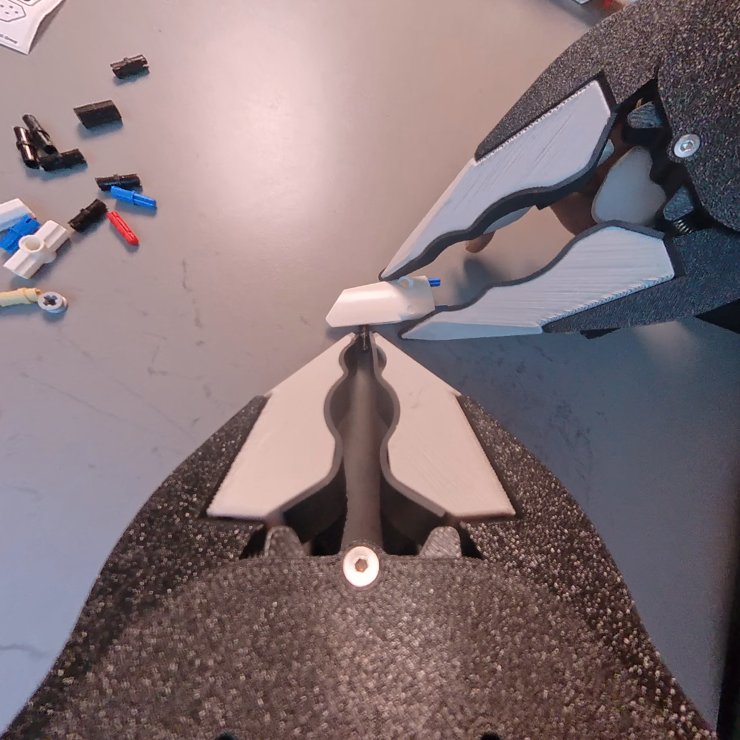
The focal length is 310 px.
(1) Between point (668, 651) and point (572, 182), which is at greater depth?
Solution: Point (668, 651).
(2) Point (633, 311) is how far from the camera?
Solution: 4.2 inches.
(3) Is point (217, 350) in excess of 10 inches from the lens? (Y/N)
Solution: N.
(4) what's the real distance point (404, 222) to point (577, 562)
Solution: 6.9 inches.
